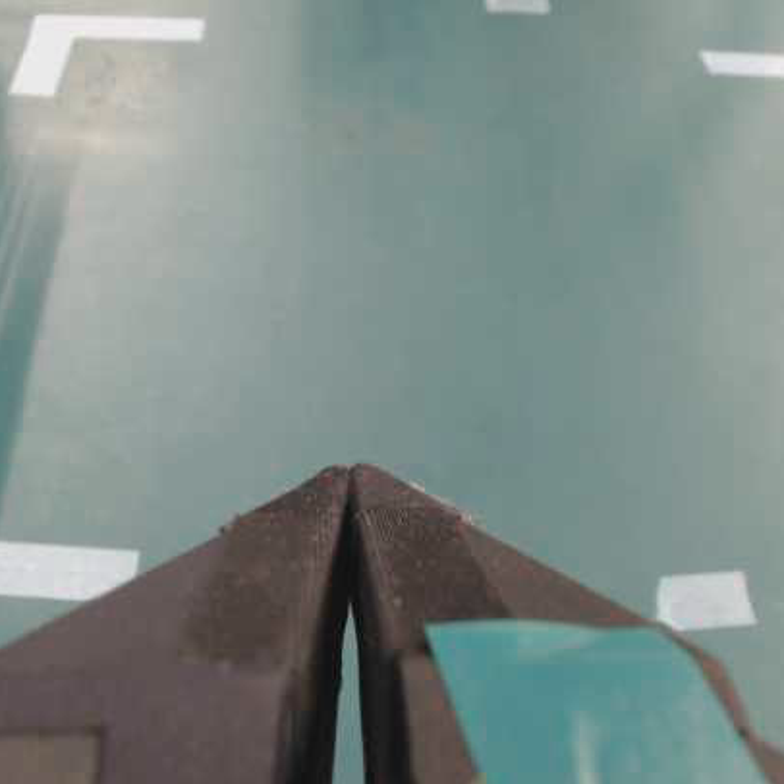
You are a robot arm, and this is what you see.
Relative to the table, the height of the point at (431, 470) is 0 cm.
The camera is 27 cm above the table.
